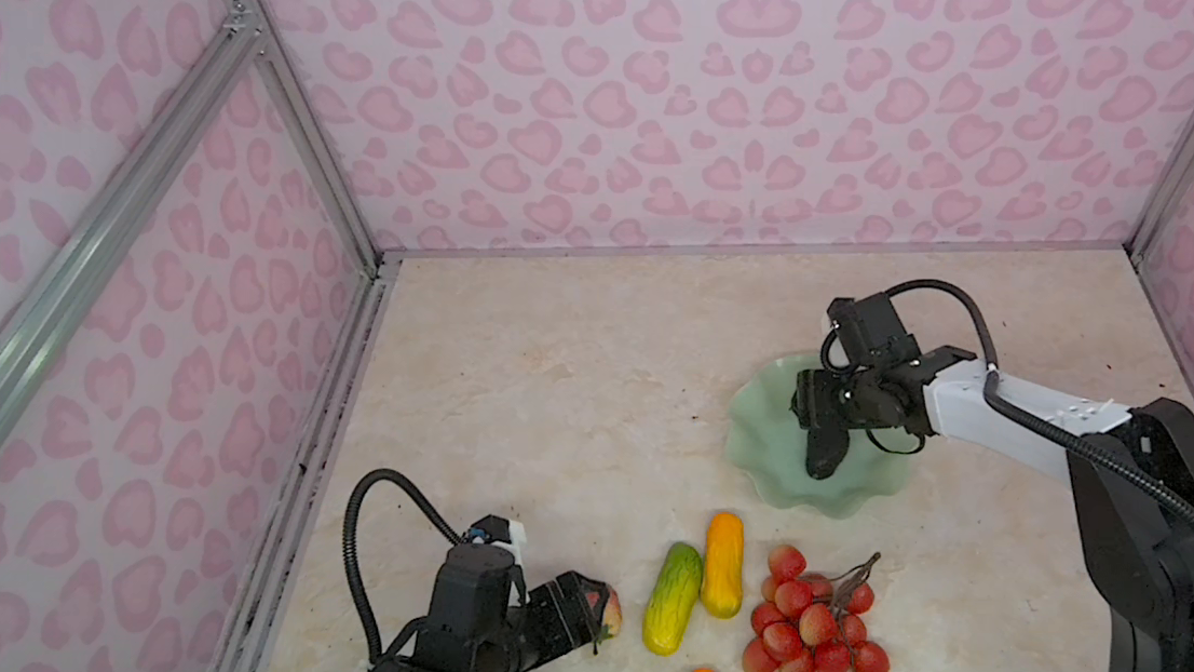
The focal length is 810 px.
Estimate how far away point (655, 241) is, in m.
1.266
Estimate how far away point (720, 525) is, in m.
0.912
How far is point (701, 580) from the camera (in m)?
0.879
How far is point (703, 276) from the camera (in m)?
1.214
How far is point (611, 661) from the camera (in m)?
0.852
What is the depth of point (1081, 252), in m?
1.244
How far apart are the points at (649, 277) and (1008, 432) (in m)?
0.680
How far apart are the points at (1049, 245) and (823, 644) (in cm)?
76.0
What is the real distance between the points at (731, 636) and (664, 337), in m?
0.427
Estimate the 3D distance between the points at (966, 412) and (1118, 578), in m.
0.176
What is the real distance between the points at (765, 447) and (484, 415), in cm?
37.0
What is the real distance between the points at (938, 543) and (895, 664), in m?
0.154
